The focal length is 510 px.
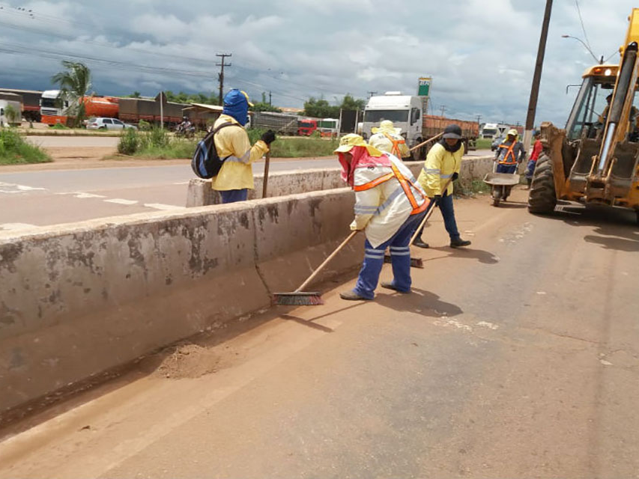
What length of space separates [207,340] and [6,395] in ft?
4.46

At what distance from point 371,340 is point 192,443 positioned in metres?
1.78

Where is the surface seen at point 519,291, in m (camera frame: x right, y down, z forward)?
(2.17, 0.56, 5.58)

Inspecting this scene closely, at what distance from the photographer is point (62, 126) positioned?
39945mm

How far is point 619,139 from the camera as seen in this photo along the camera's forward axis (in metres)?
9.15

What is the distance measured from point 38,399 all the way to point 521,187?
16.9 metres

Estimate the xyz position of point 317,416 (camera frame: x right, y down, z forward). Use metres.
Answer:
(-0.01, 0.99, 2.85)

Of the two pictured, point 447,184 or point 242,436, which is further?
point 447,184

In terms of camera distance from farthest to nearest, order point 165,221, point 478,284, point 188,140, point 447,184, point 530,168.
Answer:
point 188,140
point 530,168
point 447,184
point 478,284
point 165,221

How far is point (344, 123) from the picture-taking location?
118 ft

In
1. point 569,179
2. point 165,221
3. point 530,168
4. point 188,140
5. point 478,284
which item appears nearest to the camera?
point 165,221

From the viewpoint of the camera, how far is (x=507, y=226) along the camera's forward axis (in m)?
9.59

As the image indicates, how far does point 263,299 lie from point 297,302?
0.31 metres

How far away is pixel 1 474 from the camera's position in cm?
221

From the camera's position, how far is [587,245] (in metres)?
8.28

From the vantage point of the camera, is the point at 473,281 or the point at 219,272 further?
the point at 473,281

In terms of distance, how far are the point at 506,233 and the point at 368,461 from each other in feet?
23.5

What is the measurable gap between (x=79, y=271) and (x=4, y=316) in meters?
0.47

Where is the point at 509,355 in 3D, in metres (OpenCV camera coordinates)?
(1.43, 0.88, 3.88)

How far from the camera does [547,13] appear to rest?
758 inches

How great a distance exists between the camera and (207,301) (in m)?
3.88

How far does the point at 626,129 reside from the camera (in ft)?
30.0

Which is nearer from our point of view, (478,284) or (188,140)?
(478,284)
